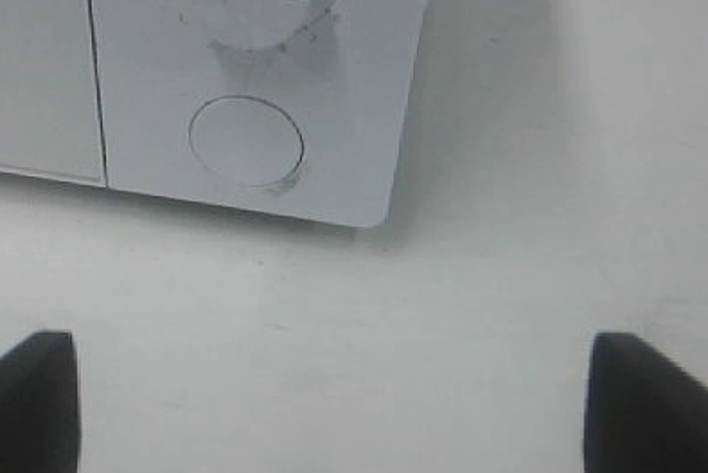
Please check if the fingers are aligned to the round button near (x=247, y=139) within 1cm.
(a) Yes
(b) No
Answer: b
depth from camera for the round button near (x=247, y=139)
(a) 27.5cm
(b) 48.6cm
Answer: a
